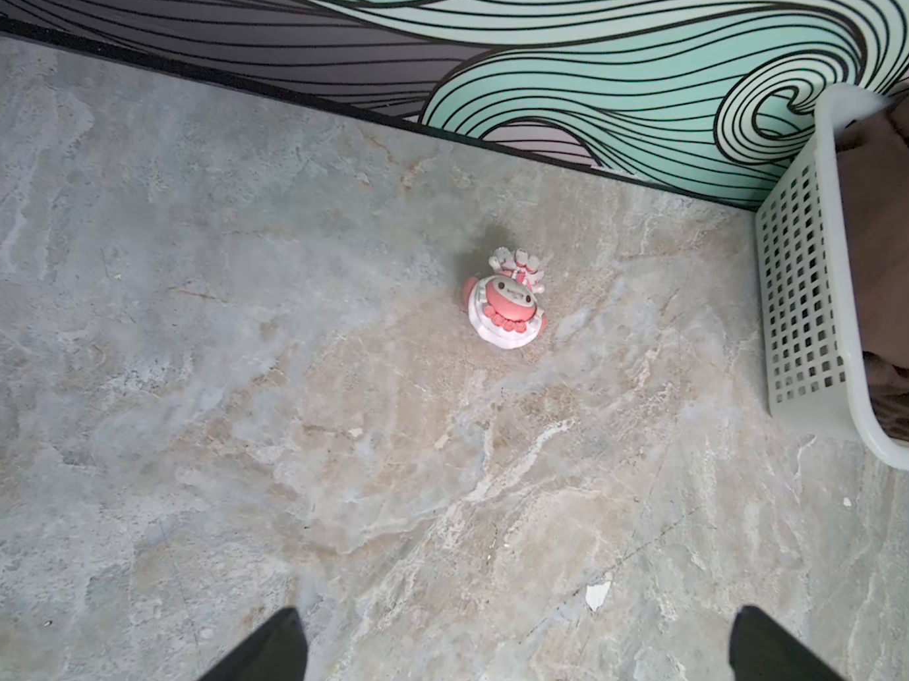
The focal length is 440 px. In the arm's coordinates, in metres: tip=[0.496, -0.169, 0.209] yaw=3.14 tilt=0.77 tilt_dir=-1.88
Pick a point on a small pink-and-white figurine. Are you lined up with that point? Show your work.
Small pink-and-white figurine: at (505, 299)
Where the gripper would land if lowered straight down: (425, 543)
Error right in the image ≈ 0.040 m
Error up in the image ≈ 0.141 m
Image right, in the arm's axes = (cos(yaw), sin(yaw)) = (cos(3.14), sin(3.14)) = (-1.000, 0.002)
Image up, in the arm's axes = (-sin(yaw), cos(yaw)) = (-0.002, -1.000)
Move = error right * image right + error up * image up = 0.040 * (-1.000, 0.002) + 0.141 * (-0.002, -1.000) = (-0.040, -0.141) m
Target = tip + move = (0.496, -0.169) + (-0.040, -0.141) = (0.456, -0.310) m
Distance to move = sqrt((-0.040)^2 + (-0.141)^2) = 0.147 m
Lined up (within 0.02 m)? 0.147 >= 0.02, so no
